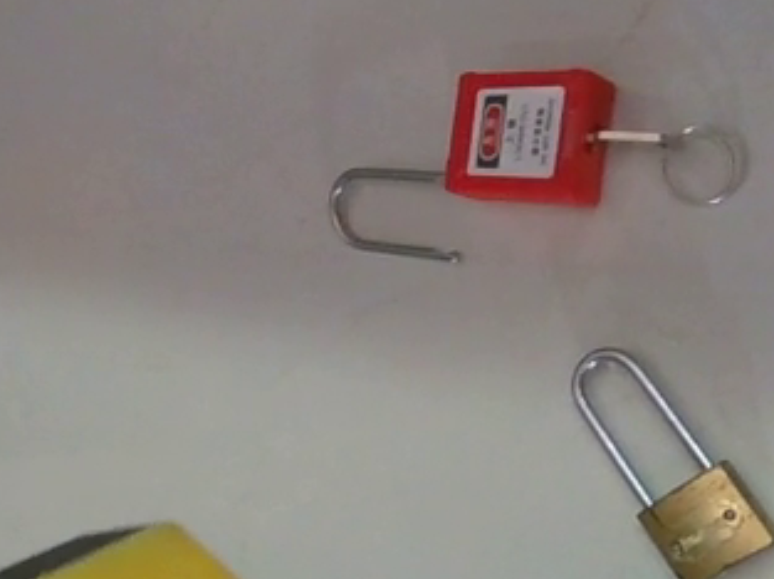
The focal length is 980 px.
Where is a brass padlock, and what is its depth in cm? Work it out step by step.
Pixel: (703, 525)
Endpoints: (589, 354), (734, 563)
Size in pixels = √((734 − 589)² + (563 − 354)²) = 254 px
True size ≈ 7.4 cm
Depth = focal length × true size ÷ size in pixels = 980 × 7.4 ÷ 254 = 28.6 cm
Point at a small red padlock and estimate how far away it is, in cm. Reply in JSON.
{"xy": [527, 139], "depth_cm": 29.3}
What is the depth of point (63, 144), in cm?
47.6
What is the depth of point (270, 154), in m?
0.39
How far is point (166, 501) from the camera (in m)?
0.42
